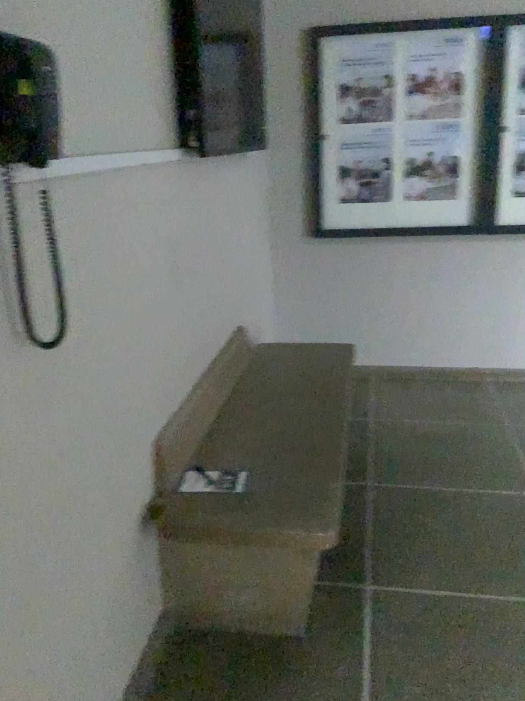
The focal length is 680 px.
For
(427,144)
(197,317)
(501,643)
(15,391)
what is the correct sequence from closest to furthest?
(15,391)
(501,643)
(197,317)
(427,144)

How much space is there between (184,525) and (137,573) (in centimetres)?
19

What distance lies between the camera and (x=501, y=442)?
3.28m

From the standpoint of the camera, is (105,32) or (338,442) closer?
(105,32)

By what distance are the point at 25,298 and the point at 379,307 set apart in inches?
121

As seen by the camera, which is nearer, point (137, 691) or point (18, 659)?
point (18, 659)

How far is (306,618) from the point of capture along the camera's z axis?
6.99 ft

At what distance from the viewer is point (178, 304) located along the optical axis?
2285 millimetres

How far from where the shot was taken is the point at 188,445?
2.27 metres

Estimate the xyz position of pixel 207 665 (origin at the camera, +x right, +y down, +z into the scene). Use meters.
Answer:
(-0.16, 0.90, 1.97)

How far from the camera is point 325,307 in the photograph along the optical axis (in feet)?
13.6

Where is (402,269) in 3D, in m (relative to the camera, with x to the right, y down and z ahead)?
(0.83, -0.48, 4.02)

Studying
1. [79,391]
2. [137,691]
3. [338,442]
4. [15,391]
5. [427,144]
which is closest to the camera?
[15,391]

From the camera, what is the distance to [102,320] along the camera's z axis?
1652 millimetres

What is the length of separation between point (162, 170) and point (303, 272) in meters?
2.09

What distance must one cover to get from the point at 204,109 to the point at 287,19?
1696 millimetres

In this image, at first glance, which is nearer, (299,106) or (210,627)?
(210,627)

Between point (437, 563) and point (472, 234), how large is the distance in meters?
2.14

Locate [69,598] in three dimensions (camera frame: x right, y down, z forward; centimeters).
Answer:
(-42, 54, 149)

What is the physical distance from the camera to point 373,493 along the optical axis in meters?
2.85

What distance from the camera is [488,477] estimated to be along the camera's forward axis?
2.96 meters

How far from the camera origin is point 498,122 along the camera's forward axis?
12.1 feet

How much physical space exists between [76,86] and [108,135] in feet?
0.67
